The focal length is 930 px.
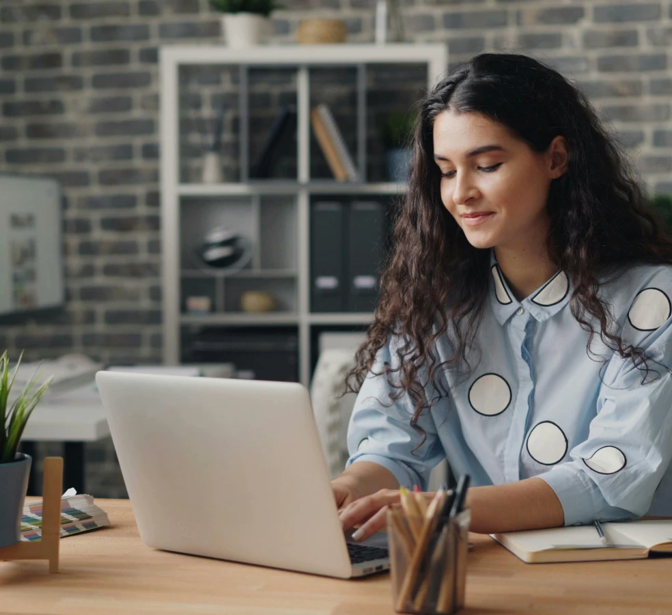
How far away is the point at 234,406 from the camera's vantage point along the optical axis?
1026 millimetres

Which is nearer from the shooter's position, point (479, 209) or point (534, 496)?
point (534, 496)

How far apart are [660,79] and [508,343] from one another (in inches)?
97.3

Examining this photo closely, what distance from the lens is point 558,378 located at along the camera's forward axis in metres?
1.44

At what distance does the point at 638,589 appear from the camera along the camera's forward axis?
0.99 m

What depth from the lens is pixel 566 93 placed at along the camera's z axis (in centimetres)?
149

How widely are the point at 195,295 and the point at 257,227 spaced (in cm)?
39

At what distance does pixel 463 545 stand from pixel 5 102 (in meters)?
3.41

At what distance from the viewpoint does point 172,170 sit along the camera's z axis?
11.2 feet

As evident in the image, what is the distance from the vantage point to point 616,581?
3.32 ft

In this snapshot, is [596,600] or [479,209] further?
[479,209]

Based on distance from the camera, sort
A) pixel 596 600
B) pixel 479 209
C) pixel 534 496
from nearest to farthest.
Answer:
1. pixel 596 600
2. pixel 534 496
3. pixel 479 209

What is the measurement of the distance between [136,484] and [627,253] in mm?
838

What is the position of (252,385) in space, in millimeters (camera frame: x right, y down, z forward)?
(-90, 85, 1008)

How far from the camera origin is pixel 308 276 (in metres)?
3.43

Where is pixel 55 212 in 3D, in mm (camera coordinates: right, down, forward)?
(-1086, -369, 3613)

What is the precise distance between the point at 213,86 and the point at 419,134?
2.31m

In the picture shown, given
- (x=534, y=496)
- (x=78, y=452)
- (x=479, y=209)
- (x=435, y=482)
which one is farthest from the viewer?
(x=435, y=482)

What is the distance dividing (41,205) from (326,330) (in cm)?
116

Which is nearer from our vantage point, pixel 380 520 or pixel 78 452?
pixel 380 520

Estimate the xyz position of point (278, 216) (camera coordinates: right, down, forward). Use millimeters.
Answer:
(-227, -362, 3705)

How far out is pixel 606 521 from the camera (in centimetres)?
123

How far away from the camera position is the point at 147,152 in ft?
12.3
